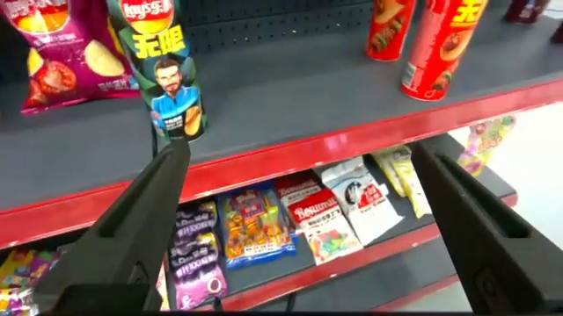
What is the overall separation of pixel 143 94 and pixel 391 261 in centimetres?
111.2

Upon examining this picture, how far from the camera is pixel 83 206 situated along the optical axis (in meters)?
0.313

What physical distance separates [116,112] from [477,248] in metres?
0.454

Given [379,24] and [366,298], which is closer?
[379,24]

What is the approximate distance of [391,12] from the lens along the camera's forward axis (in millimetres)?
464

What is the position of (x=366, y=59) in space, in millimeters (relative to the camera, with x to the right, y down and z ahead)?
(154, -186, 523)

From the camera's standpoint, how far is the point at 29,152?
14.09 inches

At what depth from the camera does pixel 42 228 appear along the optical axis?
30.8 cm

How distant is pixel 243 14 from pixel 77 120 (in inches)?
13.14

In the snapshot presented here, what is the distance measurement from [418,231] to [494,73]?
0.438 m

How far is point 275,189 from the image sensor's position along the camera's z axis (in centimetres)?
81.2

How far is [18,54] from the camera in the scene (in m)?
0.467

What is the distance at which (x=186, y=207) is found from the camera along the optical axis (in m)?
0.756

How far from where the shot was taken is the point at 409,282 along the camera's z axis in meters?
1.099

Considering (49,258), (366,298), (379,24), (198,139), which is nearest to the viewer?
(198,139)

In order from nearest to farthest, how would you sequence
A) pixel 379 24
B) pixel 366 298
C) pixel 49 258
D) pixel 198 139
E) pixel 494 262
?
pixel 494 262, pixel 198 139, pixel 379 24, pixel 49 258, pixel 366 298

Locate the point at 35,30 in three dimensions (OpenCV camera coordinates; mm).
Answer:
(-311, -168, 367)

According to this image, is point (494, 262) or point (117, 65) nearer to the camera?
point (494, 262)

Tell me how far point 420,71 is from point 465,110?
9.0 centimetres

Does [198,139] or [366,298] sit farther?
[366,298]

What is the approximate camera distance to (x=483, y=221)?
8.3 centimetres

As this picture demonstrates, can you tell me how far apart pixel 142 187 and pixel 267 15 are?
53.8cm

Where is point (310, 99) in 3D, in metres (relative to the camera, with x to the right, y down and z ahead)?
(0.044, -0.093, 0.430)
